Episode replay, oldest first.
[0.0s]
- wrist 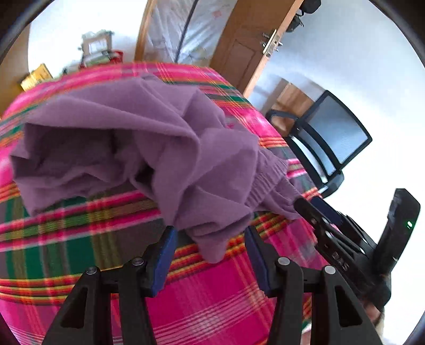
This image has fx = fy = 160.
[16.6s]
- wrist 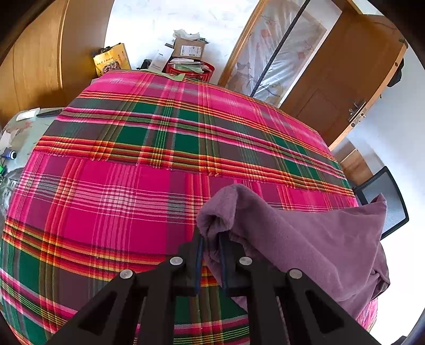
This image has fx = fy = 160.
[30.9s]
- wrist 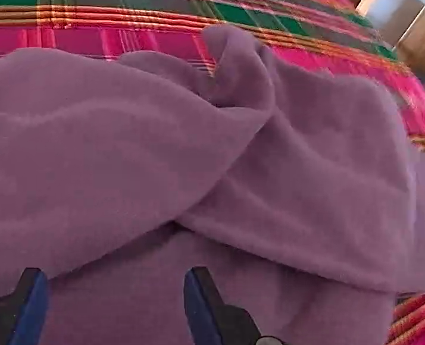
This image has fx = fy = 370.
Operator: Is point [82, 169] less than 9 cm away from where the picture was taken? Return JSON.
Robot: {"answer": false}
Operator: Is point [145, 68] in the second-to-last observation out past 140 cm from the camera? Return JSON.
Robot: {"answer": false}
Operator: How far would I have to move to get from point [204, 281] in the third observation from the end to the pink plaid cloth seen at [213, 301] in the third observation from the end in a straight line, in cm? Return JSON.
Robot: {"answer_cm": 2.4}
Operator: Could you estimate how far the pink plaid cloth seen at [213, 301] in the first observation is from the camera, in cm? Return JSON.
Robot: {"answer_cm": 12.9}
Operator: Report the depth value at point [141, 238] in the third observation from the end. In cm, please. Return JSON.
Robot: {"answer_cm": 14.8}
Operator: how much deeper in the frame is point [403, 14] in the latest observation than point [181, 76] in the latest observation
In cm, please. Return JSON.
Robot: {"answer_cm": 98.6}
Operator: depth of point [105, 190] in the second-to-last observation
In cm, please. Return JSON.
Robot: {"answer_cm": 14.6}
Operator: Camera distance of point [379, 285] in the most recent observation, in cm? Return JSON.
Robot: {"answer_cm": 18.2}
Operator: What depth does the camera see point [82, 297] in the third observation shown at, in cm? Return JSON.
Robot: {"answer_cm": 13.2}
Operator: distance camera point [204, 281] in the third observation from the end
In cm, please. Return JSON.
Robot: {"answer_cm": 14.1}
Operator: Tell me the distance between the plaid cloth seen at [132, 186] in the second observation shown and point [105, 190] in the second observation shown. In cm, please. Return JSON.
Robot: {"answer_cm": 3.2}
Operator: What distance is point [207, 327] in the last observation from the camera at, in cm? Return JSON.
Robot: {"answer_cm": 9.4}
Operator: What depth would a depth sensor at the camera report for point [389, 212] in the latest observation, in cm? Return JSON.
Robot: {"answer_cm": 20.6}
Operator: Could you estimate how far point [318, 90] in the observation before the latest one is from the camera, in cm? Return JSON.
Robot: {"answer_cm": 97.7}
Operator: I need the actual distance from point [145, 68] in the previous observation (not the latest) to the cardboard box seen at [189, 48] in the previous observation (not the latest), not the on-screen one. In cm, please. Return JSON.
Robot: {"answer_cm": 33.5}
